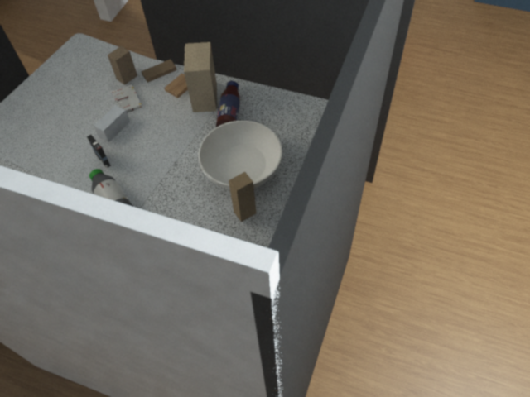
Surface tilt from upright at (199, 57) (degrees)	90
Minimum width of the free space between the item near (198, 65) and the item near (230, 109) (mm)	9
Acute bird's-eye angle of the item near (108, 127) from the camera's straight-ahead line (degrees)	36
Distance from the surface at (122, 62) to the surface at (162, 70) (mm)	101
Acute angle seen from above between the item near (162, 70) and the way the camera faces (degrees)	63
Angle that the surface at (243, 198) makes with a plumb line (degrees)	0
